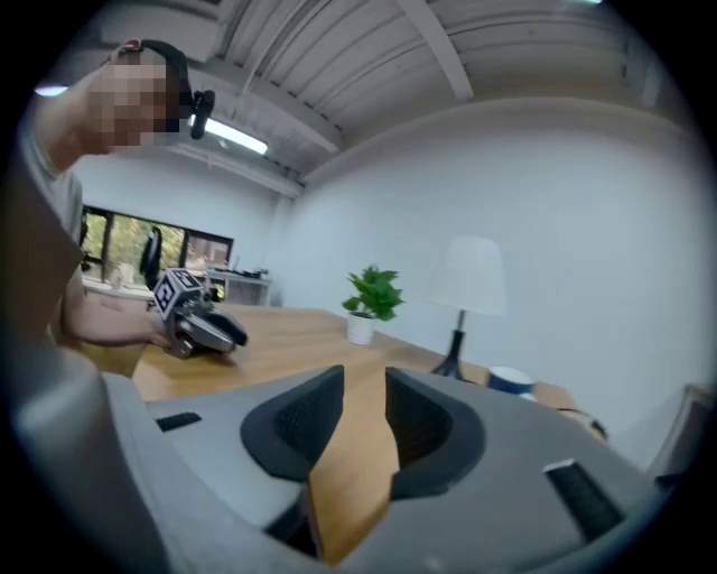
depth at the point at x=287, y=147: 2.21m.
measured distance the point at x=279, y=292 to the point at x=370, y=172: 2.25m.
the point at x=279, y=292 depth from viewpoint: 2.68m.
